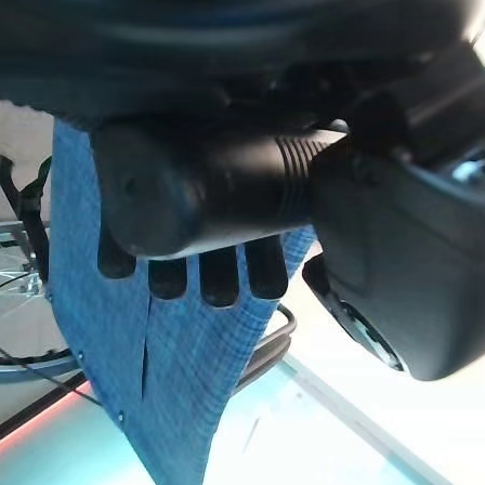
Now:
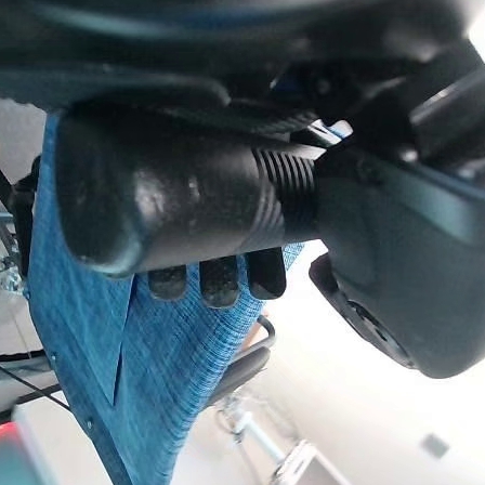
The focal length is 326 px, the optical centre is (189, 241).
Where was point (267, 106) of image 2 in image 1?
on the gripper
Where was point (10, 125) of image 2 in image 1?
[25, 135]
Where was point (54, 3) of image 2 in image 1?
on the gripper
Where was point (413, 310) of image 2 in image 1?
on the gripper
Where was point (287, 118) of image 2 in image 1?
on the gripper
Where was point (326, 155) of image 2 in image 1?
on the gripper
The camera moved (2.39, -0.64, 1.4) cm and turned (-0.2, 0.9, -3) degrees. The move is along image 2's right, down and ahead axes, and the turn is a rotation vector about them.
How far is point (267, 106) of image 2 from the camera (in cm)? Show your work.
In image 1: it moves with the camera, so can't triangulate
Estimated depth ~ 6.6 cm
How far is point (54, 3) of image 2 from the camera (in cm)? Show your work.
In image 1: it moves with the camera, so can't triangulate
Estimated depth ~ 4.3 cm
